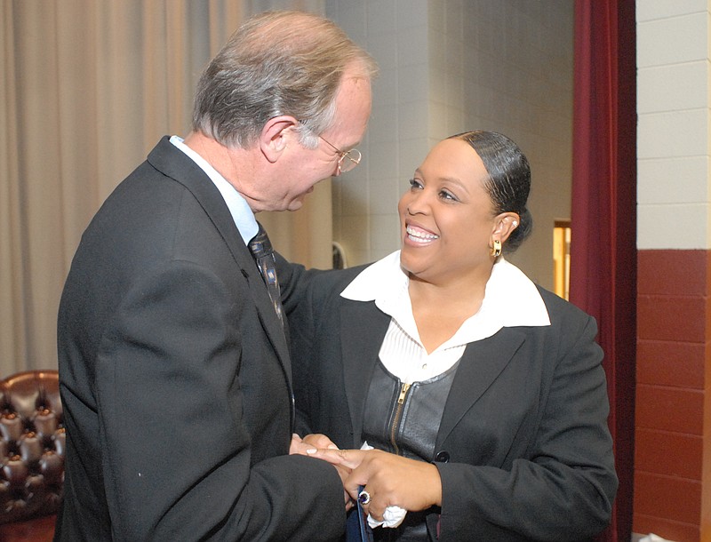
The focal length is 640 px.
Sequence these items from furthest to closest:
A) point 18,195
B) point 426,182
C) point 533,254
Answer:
1. point 533,254
2. point 18,195
3. point 426,182

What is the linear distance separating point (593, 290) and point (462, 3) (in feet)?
6.88

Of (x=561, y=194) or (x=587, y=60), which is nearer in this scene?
(x=587, y=60)

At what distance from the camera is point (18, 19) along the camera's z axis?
238 cm

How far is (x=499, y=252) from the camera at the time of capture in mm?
1722

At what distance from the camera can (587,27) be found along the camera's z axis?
245cm

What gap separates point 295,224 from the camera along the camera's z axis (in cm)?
339

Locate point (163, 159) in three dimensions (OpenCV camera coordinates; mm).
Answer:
(-324, -189, 1079)

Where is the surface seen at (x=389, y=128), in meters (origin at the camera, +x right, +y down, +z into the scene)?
(0.20, -0.82, 3.65)

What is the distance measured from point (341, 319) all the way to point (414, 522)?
1.77ft

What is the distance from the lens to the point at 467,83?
386cm

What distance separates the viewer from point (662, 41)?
2438mm

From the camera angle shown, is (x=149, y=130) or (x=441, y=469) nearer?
(x=441, y=469)

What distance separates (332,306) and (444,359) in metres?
0.36

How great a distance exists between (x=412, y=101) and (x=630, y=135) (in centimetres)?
133

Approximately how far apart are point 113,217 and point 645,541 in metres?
2.41

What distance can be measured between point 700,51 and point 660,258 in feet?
2.56

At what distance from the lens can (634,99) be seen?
100 inches

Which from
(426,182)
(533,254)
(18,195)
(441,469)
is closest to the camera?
(441,469)

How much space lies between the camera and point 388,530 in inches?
61.0

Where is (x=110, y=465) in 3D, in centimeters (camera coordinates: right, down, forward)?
(-35, 28, 90)

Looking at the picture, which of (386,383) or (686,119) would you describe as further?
(686,119)

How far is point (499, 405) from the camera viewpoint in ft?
4.95
